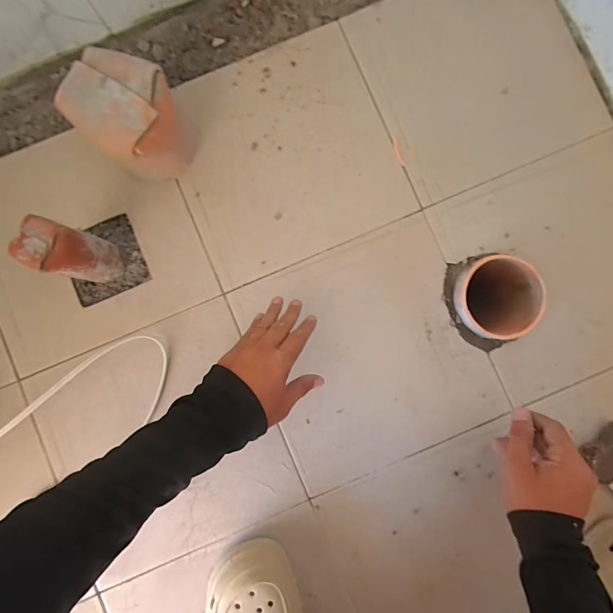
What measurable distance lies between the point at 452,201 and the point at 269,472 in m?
0.447

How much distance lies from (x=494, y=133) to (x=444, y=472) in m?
0.473

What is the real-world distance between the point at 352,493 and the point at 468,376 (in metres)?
0.222

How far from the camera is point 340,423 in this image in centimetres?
48.5

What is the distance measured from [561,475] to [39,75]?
0.798 metres

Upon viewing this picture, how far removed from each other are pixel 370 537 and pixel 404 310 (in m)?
0.304

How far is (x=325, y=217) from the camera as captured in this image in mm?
494

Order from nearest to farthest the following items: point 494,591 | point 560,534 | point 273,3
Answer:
point 560,534
point 494,591
point 273,3

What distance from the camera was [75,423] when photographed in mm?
466

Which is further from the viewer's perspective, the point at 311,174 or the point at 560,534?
the point at 311,174

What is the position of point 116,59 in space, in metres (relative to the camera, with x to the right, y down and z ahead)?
(-0.199, -0.259, 0.375)

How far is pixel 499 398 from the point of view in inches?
18.93

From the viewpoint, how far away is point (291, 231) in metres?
0.496

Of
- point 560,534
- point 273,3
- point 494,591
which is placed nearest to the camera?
point 560,534

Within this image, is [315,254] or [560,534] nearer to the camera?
[560,534]

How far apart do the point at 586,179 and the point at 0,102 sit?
82.8cm

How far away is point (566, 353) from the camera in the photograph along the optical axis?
0.482 m

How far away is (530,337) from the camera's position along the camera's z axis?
48.4 centimetres

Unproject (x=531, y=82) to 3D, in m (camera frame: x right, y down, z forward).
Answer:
(0.314, -0.313, 0.501)

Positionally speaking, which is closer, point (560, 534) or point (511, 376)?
point (560, 534)

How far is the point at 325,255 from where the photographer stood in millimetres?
496

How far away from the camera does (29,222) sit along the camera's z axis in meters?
0.362

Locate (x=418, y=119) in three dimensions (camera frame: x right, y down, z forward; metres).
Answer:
(0.157, -0.262, 0.503)
